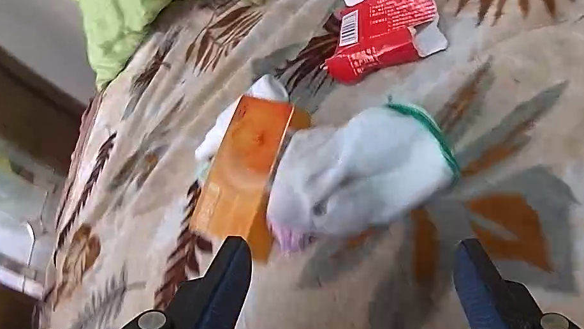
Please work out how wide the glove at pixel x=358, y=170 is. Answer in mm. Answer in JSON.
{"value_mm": 56}
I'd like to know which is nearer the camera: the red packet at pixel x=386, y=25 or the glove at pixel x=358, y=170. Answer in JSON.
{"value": "glove"}
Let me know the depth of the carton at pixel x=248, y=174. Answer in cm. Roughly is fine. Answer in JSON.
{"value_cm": 24}
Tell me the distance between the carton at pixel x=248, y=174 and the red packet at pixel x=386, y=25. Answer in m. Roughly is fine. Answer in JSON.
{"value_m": 0.14}
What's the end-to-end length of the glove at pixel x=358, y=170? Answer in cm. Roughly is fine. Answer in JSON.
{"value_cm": 10}
